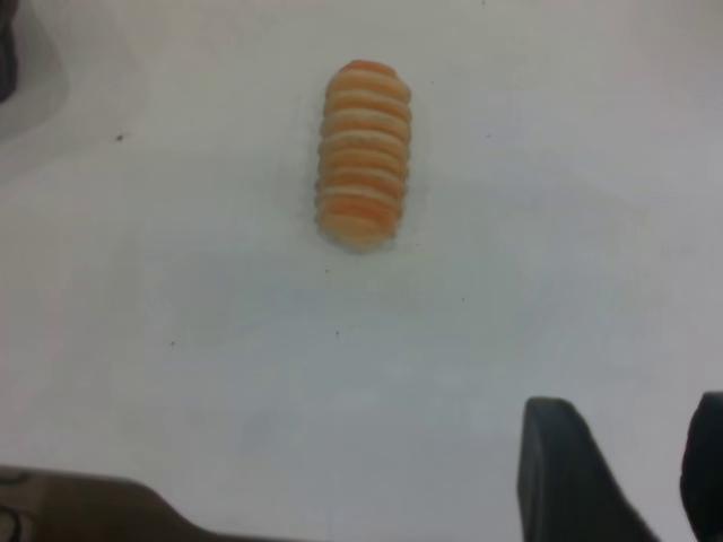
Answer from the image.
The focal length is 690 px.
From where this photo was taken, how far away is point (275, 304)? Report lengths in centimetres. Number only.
45.5
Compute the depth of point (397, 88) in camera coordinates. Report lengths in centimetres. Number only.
49.9
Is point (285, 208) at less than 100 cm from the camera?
yes
